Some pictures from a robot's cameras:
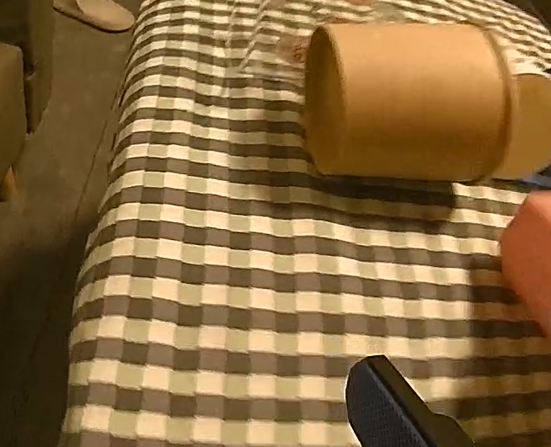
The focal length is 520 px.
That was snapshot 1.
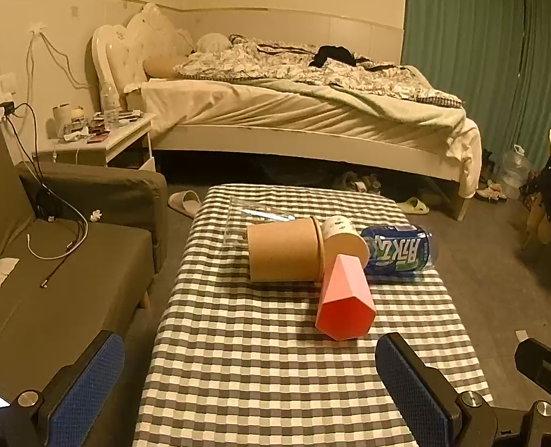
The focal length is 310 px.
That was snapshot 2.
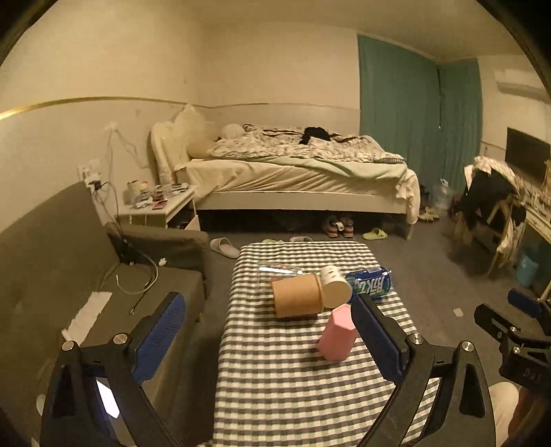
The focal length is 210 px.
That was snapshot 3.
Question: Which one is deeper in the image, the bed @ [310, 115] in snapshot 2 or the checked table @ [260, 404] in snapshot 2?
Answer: the bed

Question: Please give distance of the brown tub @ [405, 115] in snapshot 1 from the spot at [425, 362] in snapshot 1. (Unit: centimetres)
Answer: 10.6 cm

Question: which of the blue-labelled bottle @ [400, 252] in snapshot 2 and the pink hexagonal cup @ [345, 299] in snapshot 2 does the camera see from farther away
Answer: the blue-labelled bottle

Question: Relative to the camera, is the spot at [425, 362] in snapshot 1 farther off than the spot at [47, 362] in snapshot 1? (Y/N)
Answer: N

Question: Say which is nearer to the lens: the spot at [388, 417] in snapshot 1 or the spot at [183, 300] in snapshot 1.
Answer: the spot at [388, 417] in snapshot 1

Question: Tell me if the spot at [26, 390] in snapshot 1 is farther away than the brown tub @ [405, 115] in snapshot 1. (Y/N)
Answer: Y

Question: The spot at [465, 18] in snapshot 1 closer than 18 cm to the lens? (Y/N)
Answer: N

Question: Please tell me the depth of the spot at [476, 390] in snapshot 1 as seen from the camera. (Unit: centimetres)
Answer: 21.4 cm

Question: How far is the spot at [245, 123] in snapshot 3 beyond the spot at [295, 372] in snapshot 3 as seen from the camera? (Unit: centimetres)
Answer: 231.9 cm

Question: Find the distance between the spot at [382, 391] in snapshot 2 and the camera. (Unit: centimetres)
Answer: 27.5 cm

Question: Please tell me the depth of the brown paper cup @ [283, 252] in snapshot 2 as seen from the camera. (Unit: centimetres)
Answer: 35.8 cm

